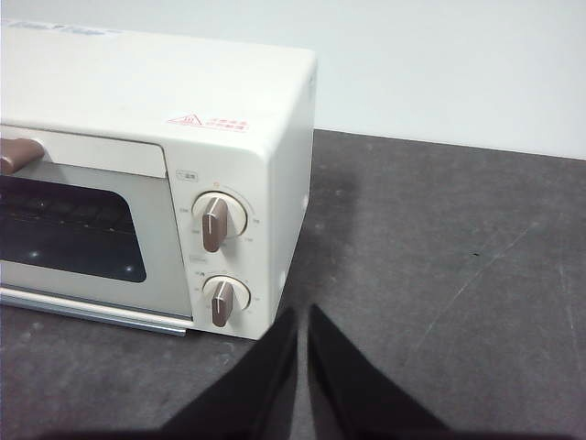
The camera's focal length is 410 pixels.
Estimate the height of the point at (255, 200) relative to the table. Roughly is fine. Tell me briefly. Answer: Its height is 17 cm.
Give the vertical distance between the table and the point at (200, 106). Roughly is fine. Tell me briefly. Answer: Its height is 20 cm.
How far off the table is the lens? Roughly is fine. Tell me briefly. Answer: The camera is at 31 cm.
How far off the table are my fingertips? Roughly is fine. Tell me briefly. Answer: I'd estimate 22 cm.
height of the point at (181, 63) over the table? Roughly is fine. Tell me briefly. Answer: It's 21 cm up.
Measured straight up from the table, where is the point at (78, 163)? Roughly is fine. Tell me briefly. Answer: Its height is 17 cm.
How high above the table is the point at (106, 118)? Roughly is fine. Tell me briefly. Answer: Its height is 20 cm.
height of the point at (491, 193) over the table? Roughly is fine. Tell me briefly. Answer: It's 0 cm up.
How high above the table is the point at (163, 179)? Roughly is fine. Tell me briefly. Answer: Its height is 17 cm.
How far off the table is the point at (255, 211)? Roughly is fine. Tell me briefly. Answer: Its height is 16 cm.
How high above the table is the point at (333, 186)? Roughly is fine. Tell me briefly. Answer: It's 0 cm up.
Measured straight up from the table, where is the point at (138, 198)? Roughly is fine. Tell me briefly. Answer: It's 15 cm up.
